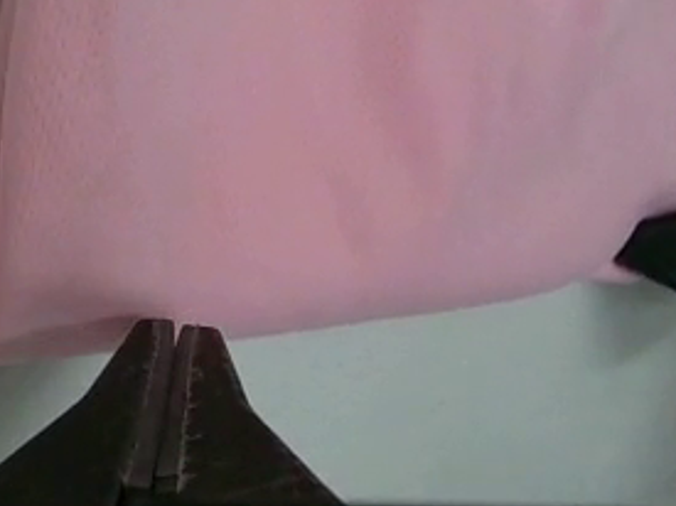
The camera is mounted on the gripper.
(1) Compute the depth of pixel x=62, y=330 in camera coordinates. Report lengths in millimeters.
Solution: The camera is 152 millimeters from pixel x=62, y=330.
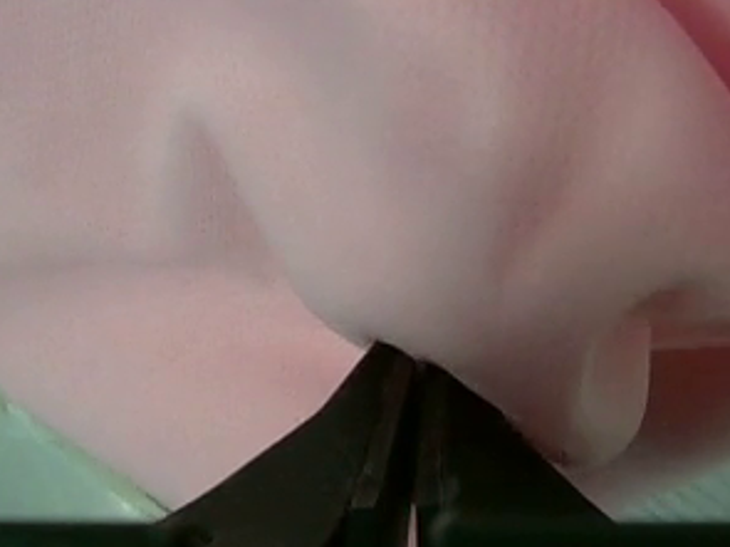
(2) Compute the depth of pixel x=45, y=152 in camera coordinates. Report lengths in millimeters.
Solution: The camera is 182 millimeters from pixel x=45, y=152.
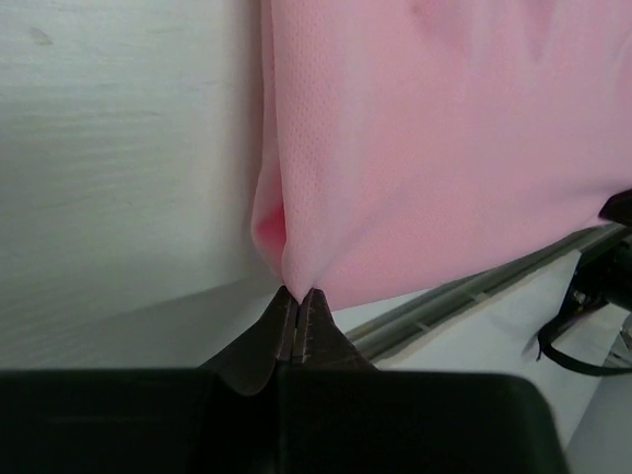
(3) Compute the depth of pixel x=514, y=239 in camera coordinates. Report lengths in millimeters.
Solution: The camera is 228 millimeters from pixel x=514, y=239.
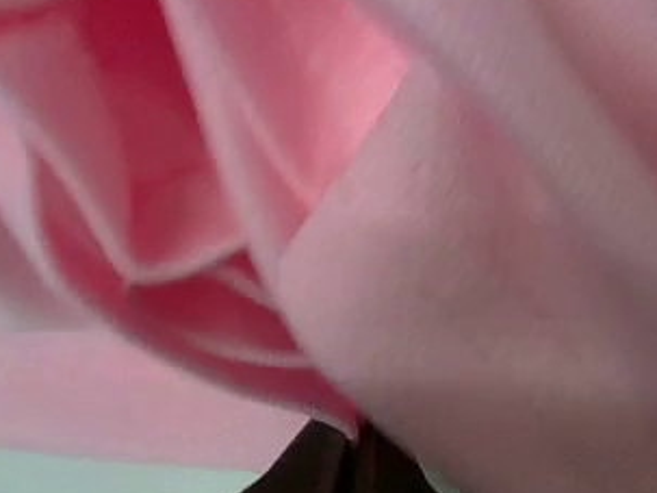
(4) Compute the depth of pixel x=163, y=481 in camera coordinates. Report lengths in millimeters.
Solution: The camera is 191 millimeters from pixel x=163, y=481.
